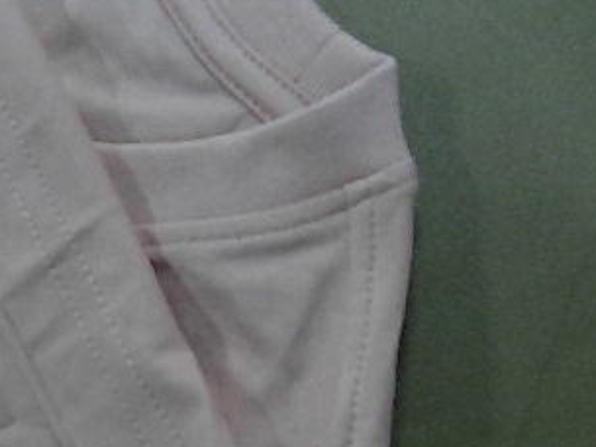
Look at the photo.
### How much distance lies between point x=155, y=171 and point x=293, y=14, point to point?
(A) 0.09 metres (B) 0.04 metres
(B) 0.04 metres

### Report the point-to-point distance between point x=12, y=238 and point x=167, y=118.
(A) 0.08 metres (B) 0.04 metres
(B) 0.04 metres

### Is the separation between point x=12, y=238 and the camera under 0.1 metres?
(A) No (B) Yes
(A) No

### camera to point x=293, y=14 distance pls
(A) 0.02 metres (B) 0.08 metres (C) 0.18 metres (D) 0.04 metres
(C) 0.18 metres

### Checking: how far is point x=155, y=171 from my camera right now?
(A) 0.18 metres (B) 0.25 metres
(A) 0.18 metres

### Where along the depth axis is point x=500, y=34, counting from the camera?
(A) 0.18 metres (B) 0.12 metres (C) 0.07 metres
(A) 0.18 metres

